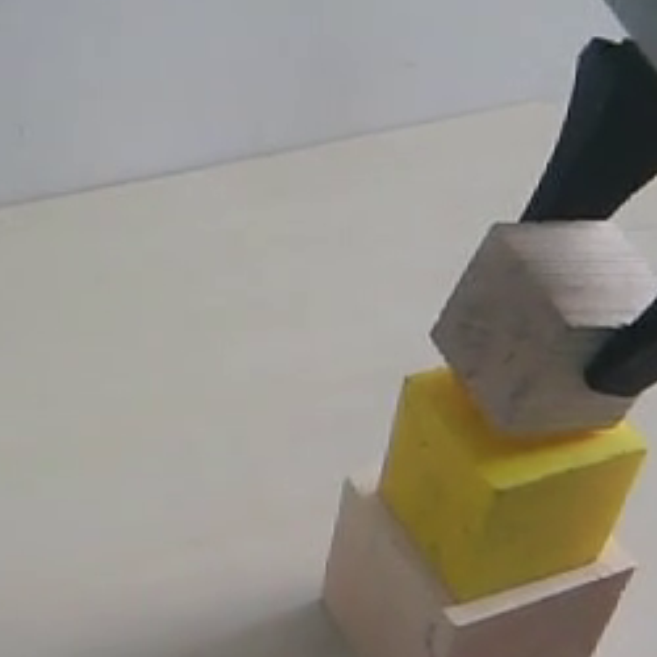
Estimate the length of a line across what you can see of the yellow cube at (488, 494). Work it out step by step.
Actual span ≈ 8.2 cm
Edges: (385, 463), (611, 532)
Span in the image = sqrt((611 - 385)^2 + (532 - 463)^2) = 236 px
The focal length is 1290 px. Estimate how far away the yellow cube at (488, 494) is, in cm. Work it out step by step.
Distance = focal length * actual span / span in the image = 1290 * 8.2 / 236 = 44.8 cm
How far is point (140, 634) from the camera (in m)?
0.542
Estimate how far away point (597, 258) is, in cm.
39.3
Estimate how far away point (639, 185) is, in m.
0.393
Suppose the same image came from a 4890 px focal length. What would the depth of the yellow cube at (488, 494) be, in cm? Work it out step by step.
Distance = focal length * actual span / span in the image = 4890 * 8.2 / 236 = 169.9 cm
